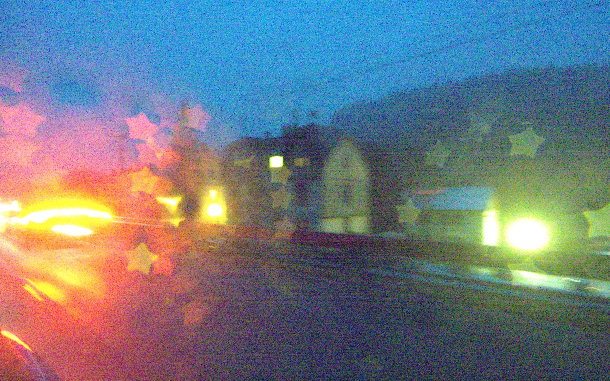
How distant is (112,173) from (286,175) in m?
62.0

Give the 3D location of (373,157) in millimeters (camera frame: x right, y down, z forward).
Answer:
(7033, -3289, 34676)

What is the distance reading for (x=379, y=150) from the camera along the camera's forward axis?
113 ft

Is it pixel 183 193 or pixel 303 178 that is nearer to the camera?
pixel 303 178

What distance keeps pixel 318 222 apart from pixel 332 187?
10.9ft

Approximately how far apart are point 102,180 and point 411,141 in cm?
6121

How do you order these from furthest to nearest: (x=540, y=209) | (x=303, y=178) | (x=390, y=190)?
(x=540, y=209)
(x=390, y=190)
(x=303, y=178)

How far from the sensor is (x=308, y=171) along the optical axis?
28.5 m

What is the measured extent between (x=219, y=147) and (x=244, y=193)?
3253 centimetres

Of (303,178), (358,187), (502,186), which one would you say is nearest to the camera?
(303,178)

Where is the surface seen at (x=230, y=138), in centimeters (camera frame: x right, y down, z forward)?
(-62, -42, 276)

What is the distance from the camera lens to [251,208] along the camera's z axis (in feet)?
112

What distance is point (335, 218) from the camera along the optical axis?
96.6 ft

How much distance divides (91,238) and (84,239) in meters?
0.13

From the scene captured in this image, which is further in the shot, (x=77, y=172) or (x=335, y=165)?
(x=77, y=172)

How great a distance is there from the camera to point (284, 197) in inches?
1207

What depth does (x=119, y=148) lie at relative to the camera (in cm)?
2545

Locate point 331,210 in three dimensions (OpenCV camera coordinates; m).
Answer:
(2.25, 1.70, 28.95)

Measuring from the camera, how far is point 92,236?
7857 mm

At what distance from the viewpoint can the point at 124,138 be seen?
84.5ft

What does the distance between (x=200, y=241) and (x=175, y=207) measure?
686 inches

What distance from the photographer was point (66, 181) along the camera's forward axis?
206 ft

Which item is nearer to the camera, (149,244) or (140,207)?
(149,244)
